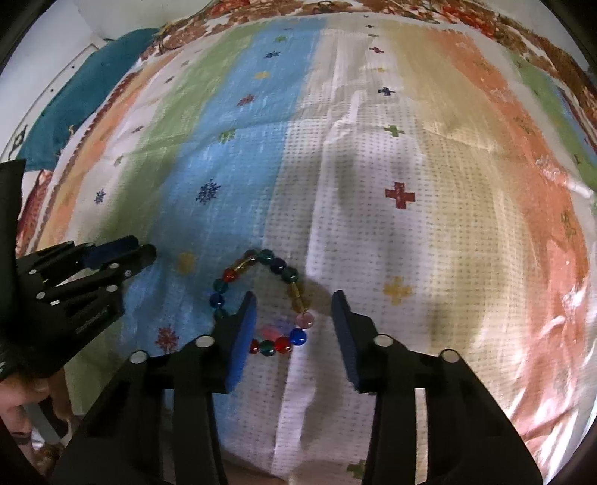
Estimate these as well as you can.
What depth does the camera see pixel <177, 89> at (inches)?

Approximately 10.0 inches.

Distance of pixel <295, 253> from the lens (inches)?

Approximately 5.3 inches.

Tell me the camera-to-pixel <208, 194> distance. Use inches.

Approximately 6.6 inches.

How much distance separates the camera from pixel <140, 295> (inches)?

Approximately 5.9 inches.

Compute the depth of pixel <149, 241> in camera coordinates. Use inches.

Approximately 6.6 inches.

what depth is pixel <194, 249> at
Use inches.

Approximately 6.0 inches.

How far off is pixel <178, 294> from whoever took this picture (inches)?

Approximately 5.6 inches.

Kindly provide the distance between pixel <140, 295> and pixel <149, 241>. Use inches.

Approximately 1.9 inches.

